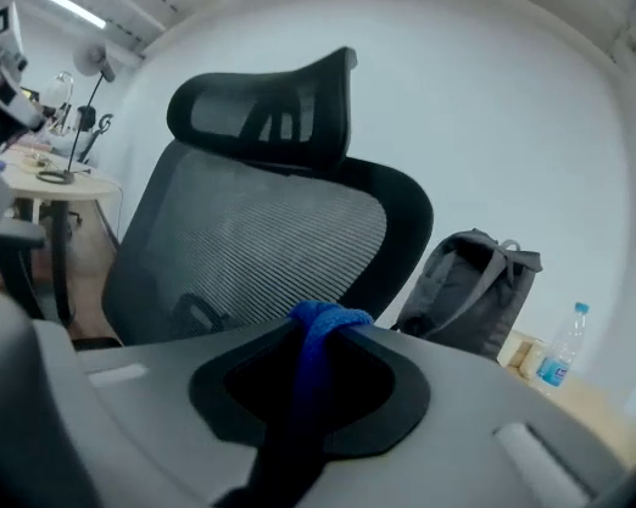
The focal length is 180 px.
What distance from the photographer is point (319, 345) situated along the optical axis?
95 mm

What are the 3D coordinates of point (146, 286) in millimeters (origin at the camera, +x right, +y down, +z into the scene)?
(-271, 62, 231)

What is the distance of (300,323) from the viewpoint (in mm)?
103

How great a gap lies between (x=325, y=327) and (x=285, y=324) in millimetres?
22

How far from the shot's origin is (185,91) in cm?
20.8

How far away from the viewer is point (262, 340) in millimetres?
79

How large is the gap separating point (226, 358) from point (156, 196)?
14.52 inches

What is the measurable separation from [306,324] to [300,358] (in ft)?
0.06

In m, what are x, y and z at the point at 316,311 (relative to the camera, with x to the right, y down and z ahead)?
(-0.001, 0.034, 0.107)

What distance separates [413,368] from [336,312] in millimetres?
51

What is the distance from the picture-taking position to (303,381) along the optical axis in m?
0.10

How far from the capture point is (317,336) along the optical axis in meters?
0.10

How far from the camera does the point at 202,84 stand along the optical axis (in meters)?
0.21

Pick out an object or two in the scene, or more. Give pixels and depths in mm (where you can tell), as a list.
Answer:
- water bottle (562, 346)
- blue cloth (318, 334): 96 mm
- grey backpack (472, 282)

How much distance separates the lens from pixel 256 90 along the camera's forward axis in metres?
0.21
